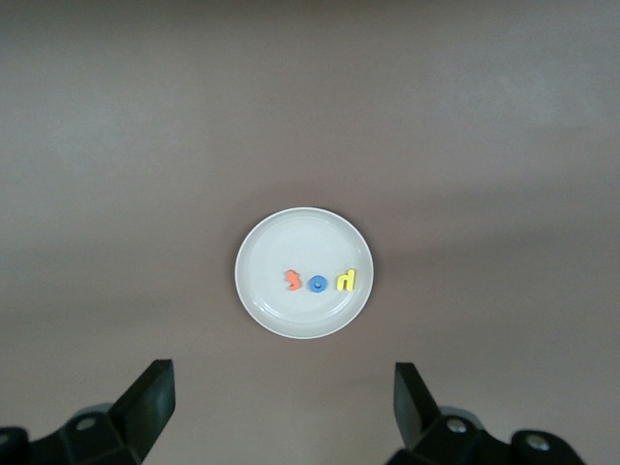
[INFO] gripper lateral delta to the beige plate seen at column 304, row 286: 0.3 cm right
[INFO] forward gap from the jaw tips along the gripper's pointing direction to the beige plate: 39.3 cm
